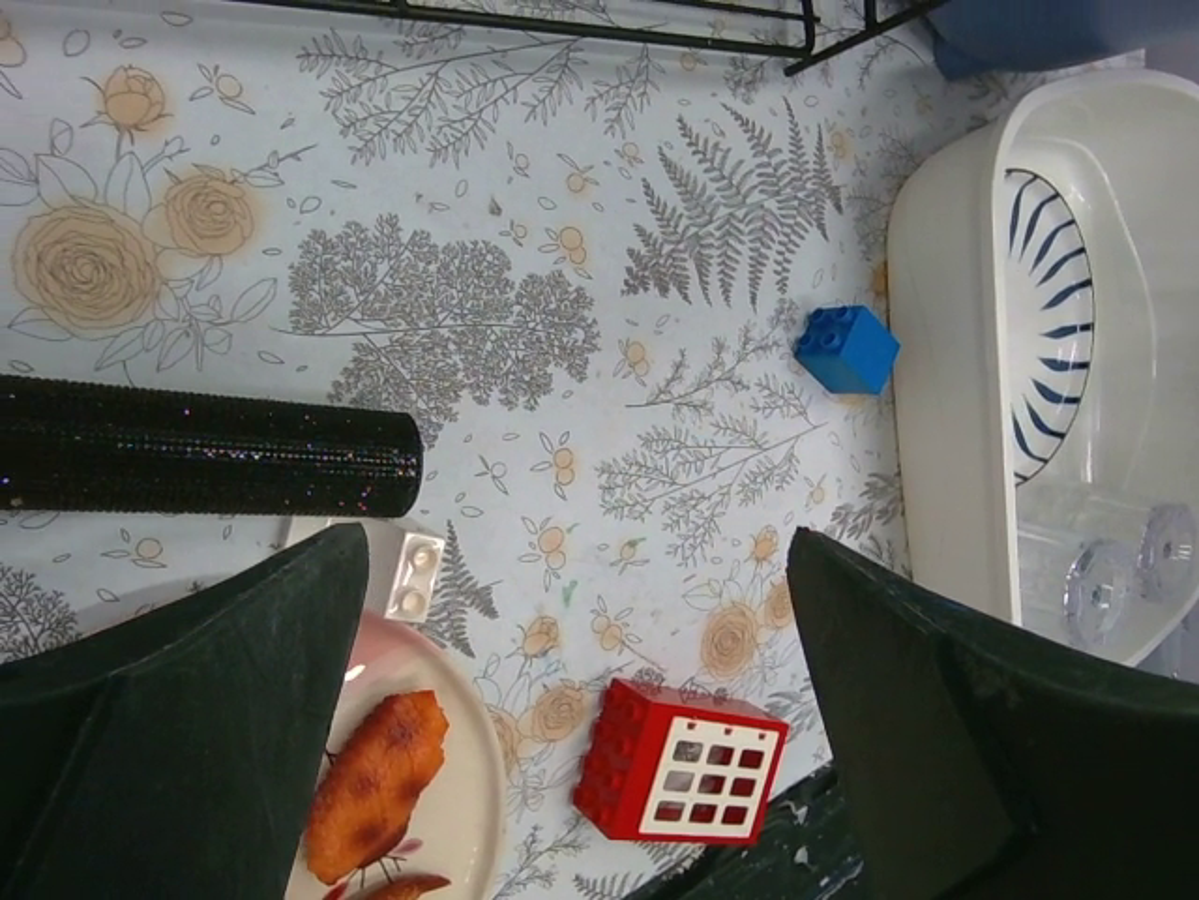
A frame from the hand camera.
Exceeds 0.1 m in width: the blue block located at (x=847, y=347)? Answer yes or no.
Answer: No
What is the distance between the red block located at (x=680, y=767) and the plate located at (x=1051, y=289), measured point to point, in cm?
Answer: I get 41.6 cm.
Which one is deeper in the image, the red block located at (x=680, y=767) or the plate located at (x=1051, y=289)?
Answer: The plate is further away.
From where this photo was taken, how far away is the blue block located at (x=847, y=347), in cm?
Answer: The depth is 37.2 cm.
